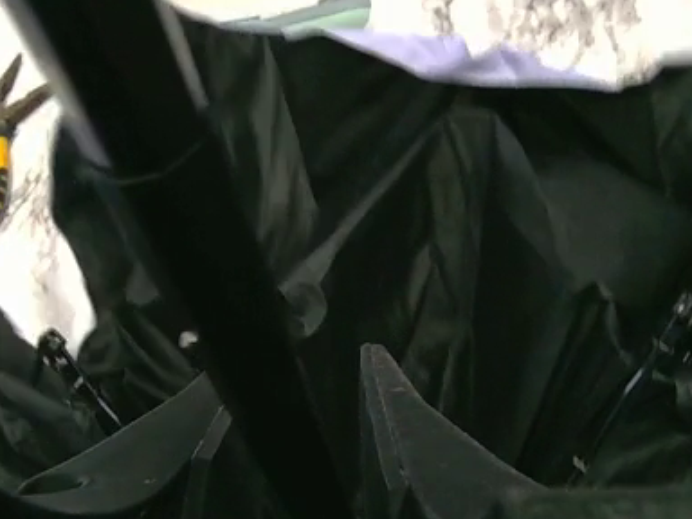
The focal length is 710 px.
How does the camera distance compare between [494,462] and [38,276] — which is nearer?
[494,462]

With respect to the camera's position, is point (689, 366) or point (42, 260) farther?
point (42, 260)

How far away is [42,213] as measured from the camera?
1.574ft

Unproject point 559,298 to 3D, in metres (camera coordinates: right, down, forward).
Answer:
(0.092, 0.017, 0.303)

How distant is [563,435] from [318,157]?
16.5 centimetres

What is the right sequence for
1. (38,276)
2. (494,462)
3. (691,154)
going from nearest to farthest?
(494,462) → (691,154) → (38,276)

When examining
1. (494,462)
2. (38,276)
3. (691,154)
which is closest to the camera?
(494,462)

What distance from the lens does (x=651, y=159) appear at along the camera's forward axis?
31.3 cm

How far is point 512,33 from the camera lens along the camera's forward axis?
0.561 meters

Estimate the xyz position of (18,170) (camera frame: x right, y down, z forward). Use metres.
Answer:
(-0.231, -0.063, 0.494)

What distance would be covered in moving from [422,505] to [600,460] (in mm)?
272

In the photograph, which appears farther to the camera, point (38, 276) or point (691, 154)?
point (38, 276)

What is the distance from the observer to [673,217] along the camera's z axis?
0.313 meters

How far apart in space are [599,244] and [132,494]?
279 millimetres

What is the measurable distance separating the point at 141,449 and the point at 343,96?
25.0cm

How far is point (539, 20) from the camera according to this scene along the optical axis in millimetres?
568

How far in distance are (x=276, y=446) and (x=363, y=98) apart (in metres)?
0.240

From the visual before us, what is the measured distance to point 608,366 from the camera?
0.309 metres

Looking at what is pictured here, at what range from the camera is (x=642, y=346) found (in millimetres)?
319

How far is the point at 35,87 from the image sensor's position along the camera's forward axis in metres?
0.525

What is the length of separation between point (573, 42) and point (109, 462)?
1.827ft

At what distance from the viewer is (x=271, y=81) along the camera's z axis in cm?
31.0

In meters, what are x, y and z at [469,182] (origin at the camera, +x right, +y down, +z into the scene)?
(0.054, -0.033, 0.309)
